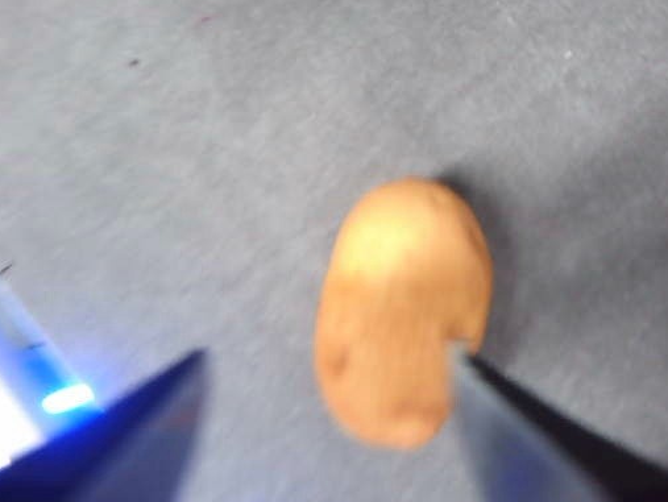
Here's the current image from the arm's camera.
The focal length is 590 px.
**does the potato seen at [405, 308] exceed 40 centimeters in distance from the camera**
No

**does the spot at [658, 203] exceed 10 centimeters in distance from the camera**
Yes

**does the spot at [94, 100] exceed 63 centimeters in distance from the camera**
No

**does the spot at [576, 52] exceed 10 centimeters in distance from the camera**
Yes

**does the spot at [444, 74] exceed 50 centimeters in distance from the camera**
No

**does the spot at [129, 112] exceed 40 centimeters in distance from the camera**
No

